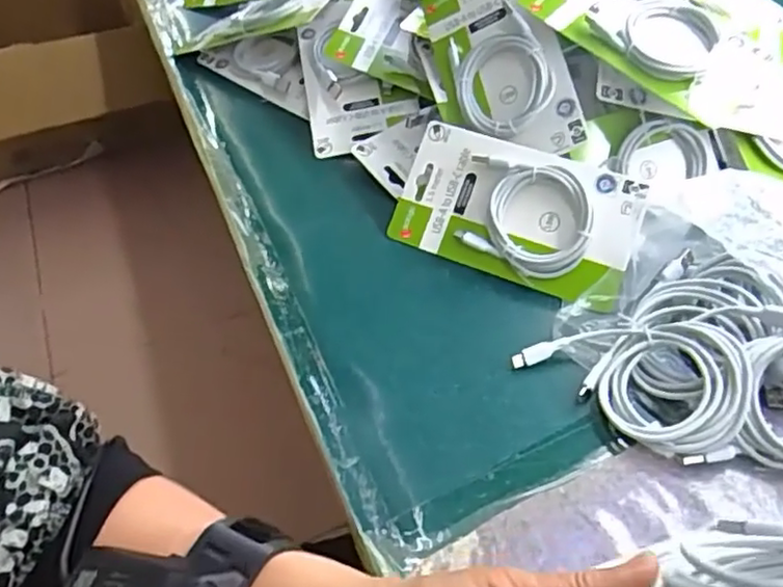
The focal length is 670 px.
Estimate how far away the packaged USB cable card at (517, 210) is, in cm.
50.5
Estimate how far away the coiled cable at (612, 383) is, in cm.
42.1
